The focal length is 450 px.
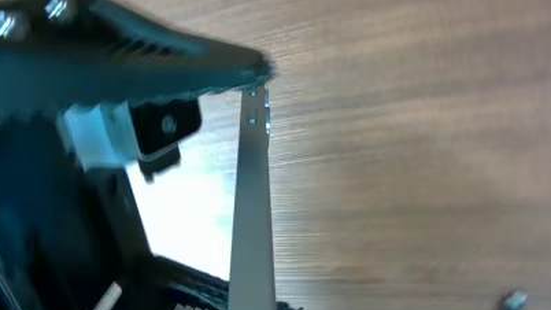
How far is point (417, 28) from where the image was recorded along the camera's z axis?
0.419 m

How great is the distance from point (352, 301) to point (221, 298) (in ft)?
0.731

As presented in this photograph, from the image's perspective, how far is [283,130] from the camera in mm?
436

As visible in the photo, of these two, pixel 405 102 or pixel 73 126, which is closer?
pixel 73 126

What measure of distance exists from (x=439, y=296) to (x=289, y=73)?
24.5 centimetres

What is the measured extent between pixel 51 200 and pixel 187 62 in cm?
7.7

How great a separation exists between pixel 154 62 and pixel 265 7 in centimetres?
39.2

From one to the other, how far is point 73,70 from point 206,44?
37 mm

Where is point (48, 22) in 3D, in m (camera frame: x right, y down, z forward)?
(-0.067, -0.039, 0.129)

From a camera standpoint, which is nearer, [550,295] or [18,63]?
[18,63]

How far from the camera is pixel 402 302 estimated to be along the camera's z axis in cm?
36.1

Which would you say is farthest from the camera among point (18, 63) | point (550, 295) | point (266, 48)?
point (266, 48)

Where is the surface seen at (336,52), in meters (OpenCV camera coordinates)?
(0.058, -0.098, 0.439)

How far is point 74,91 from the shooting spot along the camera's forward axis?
0.107 m

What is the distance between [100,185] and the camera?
0.173 meters

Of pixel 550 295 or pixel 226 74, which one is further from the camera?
pixel 550 295

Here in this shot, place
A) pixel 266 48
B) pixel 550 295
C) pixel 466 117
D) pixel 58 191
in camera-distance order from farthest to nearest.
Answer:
pixel 266 48 > pixel 466 117 > pixel 550 295 > pixel 58 191

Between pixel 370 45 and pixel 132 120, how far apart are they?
0.963 ft

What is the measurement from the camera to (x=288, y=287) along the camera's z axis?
393 mm

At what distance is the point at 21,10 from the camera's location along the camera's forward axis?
0.123 metres

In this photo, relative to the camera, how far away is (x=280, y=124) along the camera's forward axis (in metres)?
0.439

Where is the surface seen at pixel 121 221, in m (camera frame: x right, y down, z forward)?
(-0.066, 0.028, 0.184)

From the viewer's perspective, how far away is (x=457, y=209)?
36.7cm
